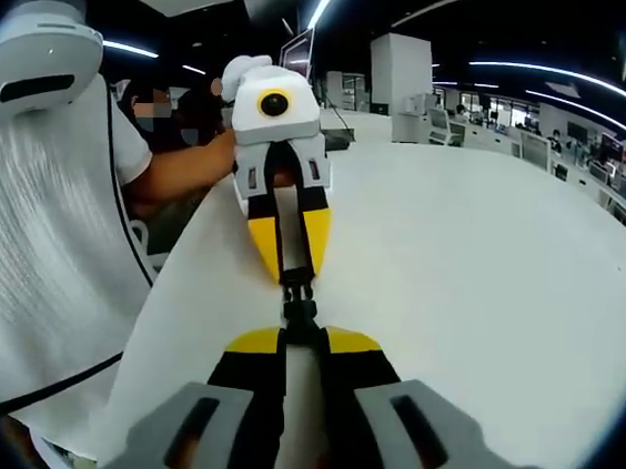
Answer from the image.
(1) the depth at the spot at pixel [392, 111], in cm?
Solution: I'd say 384.9 centimetres.
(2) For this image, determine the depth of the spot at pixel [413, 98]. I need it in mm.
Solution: Depth: 3456 millimetres.
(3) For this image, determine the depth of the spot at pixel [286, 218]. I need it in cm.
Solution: Somewhere near 26.0 centimetres.
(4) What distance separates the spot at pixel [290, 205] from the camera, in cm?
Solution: Somewhere near 28.8 centimetres.
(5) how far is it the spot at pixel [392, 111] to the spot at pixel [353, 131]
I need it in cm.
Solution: The distance is about 264.2 centimetres.
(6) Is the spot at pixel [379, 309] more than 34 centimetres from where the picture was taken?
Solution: no
